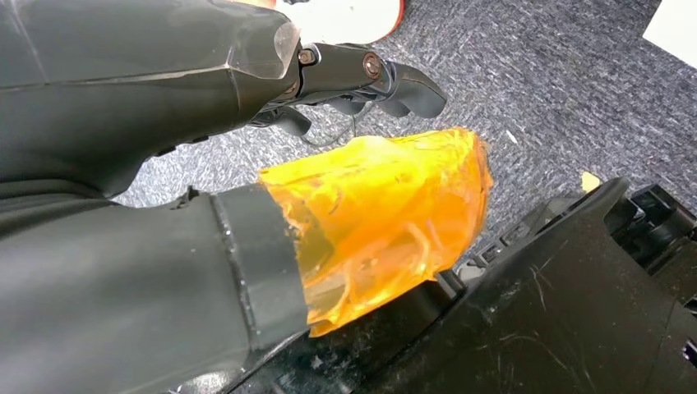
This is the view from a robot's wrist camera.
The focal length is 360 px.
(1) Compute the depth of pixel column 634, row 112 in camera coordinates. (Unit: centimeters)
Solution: 54.1cm
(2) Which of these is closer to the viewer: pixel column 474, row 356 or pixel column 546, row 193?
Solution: pixel column 474, row 356
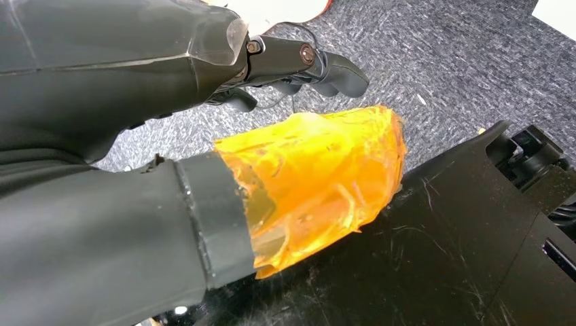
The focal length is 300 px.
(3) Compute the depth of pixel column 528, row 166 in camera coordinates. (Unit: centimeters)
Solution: 17.5cm
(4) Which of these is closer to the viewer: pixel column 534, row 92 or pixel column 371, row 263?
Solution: pixel column 371, row 263
